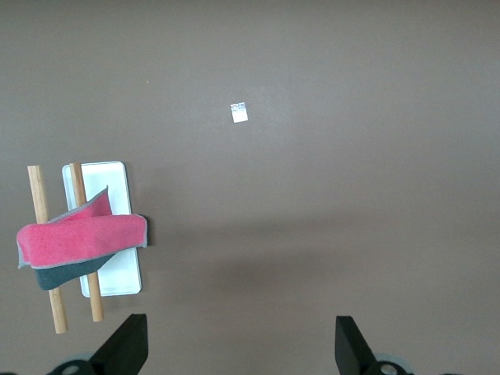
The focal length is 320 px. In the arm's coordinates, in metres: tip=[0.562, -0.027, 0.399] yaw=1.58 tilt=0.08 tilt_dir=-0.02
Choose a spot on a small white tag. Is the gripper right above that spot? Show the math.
Small white tag: pixel (239, 113)
Spot straight below the gripper: (257, 199)
Error right in the image ≈ -0.029 m
Error up in the image ≈ 0.148 m
Image right, in the arm's axes = (cos(yaw), sin(yaw)) = (cos(1.58), sin(1.58)) = (-0.009, 1.000)
Image up, in the arm's axes = (-sin(yaw), cos(yaw)) = (-1.000, -0.009)
Move = error right · image right + error up · image up = -0.029 · (-0.009, 1.000) + 0.148 · (-1.000, -0.009) = (-0.148, -0.030) m
Target = tip + move = (0.562, -0.027) + (-0.148, -0.030) = (0.414, -0.057) m
Length of the move = √((-0.148)² + (-0.030)²) = 0.151 m
Lined up (within 0.02 m)? 0.151 ≥ 0.02, so no
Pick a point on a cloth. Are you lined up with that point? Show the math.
Cloth: pixel (80, 244)
Spot straight below the gripper: (257, 199)
Error right in the image ≈ -0.250 m
Error up in the image ≈ -0.041 m
Image right, in the arm's axes = (cos(yaw), sin(yaw)) = (cos(1.58), sin(1.58)) = (-0.009, 1.000)
Image up, in the arm's axes = (-sin(yaw), cos(yaw)) = (-1.000, -0.009)
Move = error right · image right + error up · image up = -0.250 · (-0.009, 1.000) + (-0.041) · (-1.000, -0.009) = (0.043, -0.250) m
Target = tip + move = (0.562, -0.027) + (0.043, -0.250) = (0.605, -0.277) m
Length of the move = √(0.043² + (-0.250)²) = 0.254 m
Lined up (within 0.02 m)? 0.254 ≥ 0.02, so no
